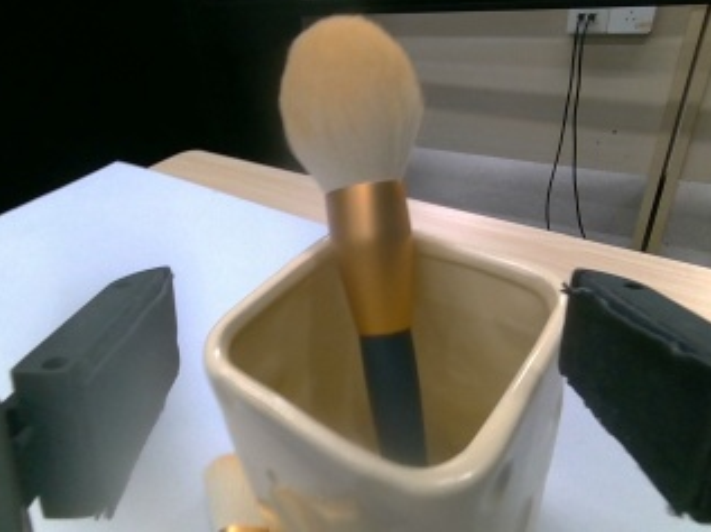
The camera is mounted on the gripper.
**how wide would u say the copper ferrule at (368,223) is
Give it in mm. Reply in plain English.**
To fit around the copper ferrule at (368,223), the fingers should spread 22 millimeters.

